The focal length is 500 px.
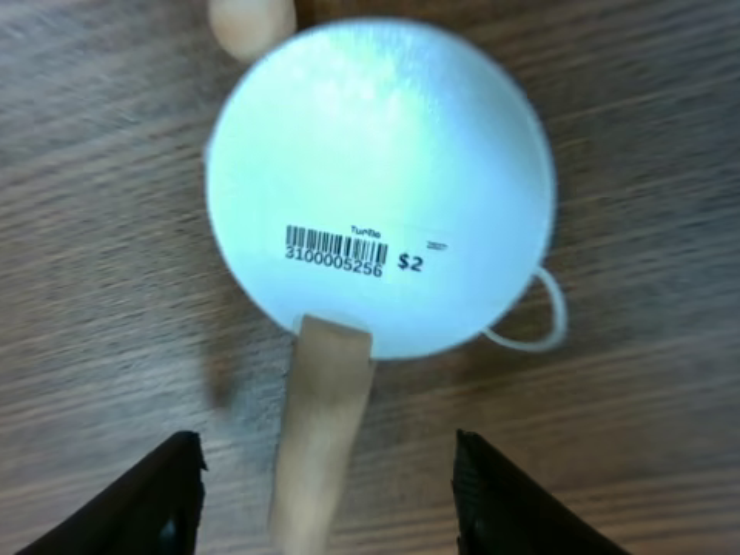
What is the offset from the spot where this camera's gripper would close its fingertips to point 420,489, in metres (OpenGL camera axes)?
(0.020, -0.016, -0.024)

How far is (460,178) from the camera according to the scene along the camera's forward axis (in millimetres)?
67

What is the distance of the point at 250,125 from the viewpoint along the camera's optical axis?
6.8cm

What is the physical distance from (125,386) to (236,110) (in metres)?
0.064

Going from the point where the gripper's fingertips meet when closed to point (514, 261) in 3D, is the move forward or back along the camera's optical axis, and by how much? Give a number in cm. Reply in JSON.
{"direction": "back", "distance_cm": 2.3}

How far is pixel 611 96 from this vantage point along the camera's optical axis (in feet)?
0.274

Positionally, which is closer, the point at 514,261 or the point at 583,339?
the point at 514,261

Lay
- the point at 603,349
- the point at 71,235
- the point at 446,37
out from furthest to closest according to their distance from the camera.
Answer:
the point at 603,349
the point at 71,235
the point at 446,37

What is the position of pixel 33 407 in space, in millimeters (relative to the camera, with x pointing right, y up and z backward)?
(-71, -28, -100)

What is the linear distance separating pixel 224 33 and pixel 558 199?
0.061m

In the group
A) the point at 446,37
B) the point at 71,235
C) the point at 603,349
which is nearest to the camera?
the point at 446,37

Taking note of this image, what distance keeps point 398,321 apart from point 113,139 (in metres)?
0.055

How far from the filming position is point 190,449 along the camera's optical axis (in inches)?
3.35

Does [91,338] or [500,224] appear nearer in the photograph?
[500,224]

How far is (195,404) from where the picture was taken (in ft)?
0.337

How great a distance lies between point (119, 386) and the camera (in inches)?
3.91

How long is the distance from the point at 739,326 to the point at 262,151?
0.100 meters

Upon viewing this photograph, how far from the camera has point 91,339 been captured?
0.094 meters

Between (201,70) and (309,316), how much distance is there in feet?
0.138

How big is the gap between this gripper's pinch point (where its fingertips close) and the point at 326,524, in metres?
0.020

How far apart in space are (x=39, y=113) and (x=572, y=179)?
0.089 m

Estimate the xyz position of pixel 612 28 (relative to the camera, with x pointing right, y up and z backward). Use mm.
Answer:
(37, 38, -79)

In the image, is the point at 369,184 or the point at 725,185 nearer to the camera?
the point at 369,184

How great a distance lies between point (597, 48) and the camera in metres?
0.080

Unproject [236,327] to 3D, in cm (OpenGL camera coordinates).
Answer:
(-2.6, -1.0, -9.6)

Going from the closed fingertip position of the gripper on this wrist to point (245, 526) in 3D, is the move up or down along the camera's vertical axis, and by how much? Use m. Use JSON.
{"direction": "down", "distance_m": 0.027}

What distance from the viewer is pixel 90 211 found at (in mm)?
83
